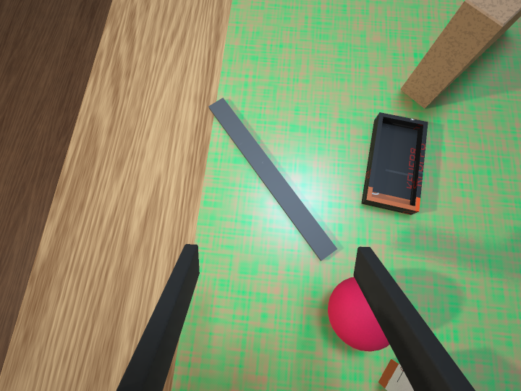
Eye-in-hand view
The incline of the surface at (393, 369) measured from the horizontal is 90 deg.
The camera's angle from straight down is 16 deg.
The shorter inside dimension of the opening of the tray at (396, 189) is 29 mm.
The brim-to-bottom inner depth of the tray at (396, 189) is 8 mm.
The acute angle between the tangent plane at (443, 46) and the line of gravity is 0 deg.
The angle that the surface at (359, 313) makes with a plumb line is 67 deg.
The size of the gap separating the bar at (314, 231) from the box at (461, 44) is 119 mm.
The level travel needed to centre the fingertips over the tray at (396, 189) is 114 mm.
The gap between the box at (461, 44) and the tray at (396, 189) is 18 mm.
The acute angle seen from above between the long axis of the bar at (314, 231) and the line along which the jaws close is 55 deg.
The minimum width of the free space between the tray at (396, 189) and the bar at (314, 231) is 34 mm.
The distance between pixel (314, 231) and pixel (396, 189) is 66 mm.
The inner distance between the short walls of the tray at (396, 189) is 62 mm.
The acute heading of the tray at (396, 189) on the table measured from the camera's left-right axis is 76 deg.
